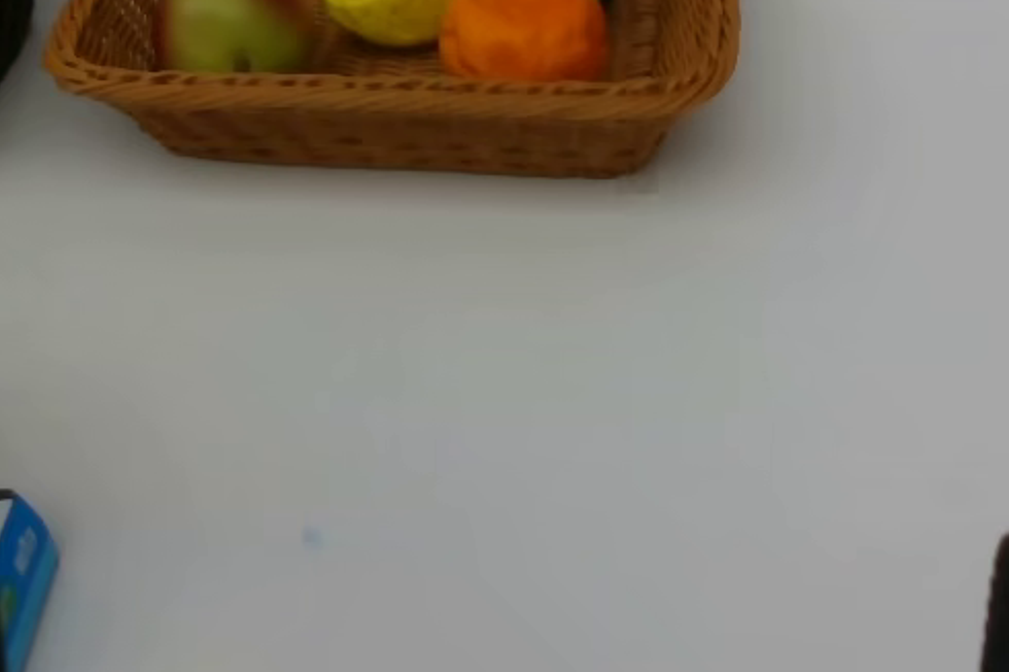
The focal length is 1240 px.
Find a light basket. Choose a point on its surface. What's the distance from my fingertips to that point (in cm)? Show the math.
Where the fingertips would meet: pixel (506, 606), depth ≈ 12.0 cm
Light basket: pixel (421, 126), depth ≈ 52.5 cm
Forward = object depth - fingertip depth = 52.5 - 12.0 = 40.5 cm
Right of the fingertips ≈ -2.0 cm
Down from the fingertips ≈ -9.9 cm
Distance = sqrt(forward^2 + right^2 + down^2) = sqrt(40.5^2 + (-2.0)^2 + (-9.9)^2) = 41.7 cm
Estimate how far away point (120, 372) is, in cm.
49.3
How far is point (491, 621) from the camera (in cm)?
40.8
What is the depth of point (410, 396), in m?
0.47
